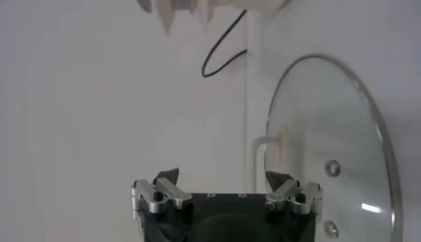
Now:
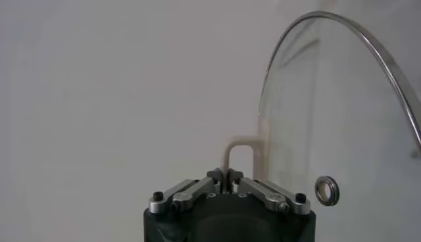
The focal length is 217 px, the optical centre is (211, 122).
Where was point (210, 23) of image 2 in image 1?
[146, 41]
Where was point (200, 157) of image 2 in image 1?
[144, 157]
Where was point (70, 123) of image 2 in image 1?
[22, 133]
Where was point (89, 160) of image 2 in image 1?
[40, 166]
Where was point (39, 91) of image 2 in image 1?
out of view
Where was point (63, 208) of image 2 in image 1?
[15, 213]
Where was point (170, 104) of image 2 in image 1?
[114, 111]
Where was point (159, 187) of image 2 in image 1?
[107, 186]
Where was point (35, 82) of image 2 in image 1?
out of view
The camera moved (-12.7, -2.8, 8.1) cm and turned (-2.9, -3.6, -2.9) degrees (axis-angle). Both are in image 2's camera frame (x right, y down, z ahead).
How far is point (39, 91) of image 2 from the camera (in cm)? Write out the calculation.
Same point in image 1: out of view, so can't triangulate
Estimated depth ≈ 52.2 cm
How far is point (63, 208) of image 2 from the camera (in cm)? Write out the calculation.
Same point in image 1: (15, 213)
Lens distortion: small
Without the rotation = (15, 213) rotated by (2.9, 3.6, 2.9) degrees = (38, 187)
Shift in x = 38 - 63 = -25 px
Pixels from centre = 38 - 211 = -173 px
Depth = (focal length · move right - pixels from centre · move ahead) / shift = (217 · (-12.7) - (-173) · 8.1) / (-25) = (-2755.9 - (-1401.3)) / (-25) = -1354.6 / (-25) = 54.2 cm
